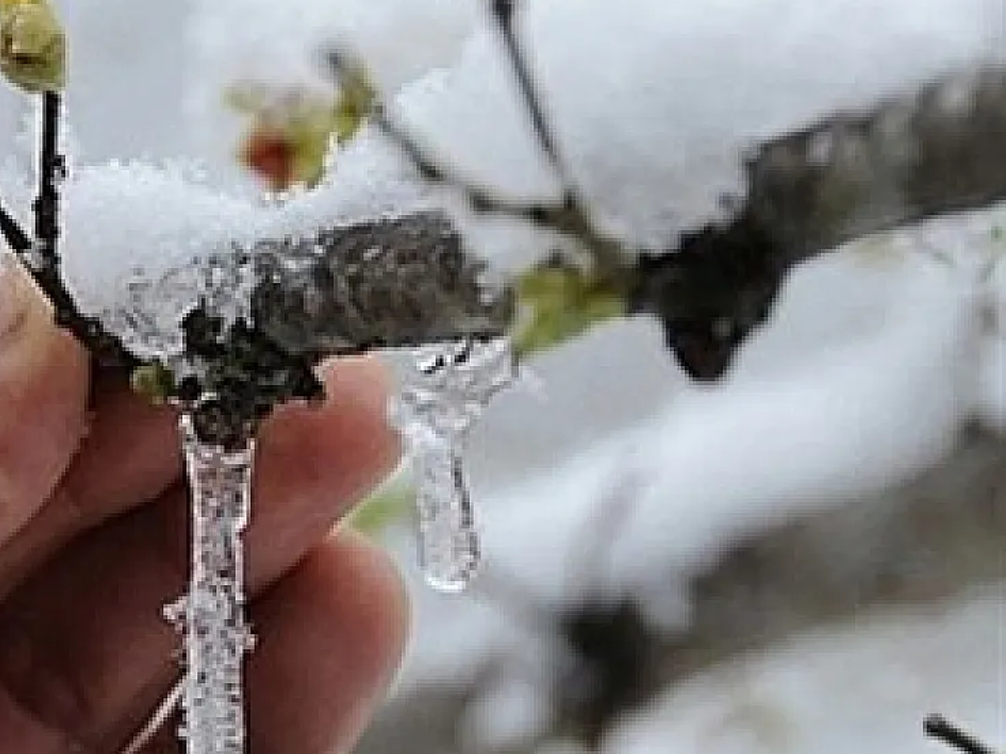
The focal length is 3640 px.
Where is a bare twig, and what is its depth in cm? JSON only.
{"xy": [479, 193], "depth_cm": 42.8}
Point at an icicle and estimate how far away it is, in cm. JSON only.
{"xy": [443, 444], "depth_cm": 49.3}
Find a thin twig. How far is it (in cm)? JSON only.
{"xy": [49, 238], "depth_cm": 47.0}
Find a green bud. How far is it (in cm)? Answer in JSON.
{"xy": [558, 306], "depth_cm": 42.7}
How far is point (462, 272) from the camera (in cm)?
43.4
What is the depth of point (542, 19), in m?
0.45
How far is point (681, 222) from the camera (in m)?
0.41
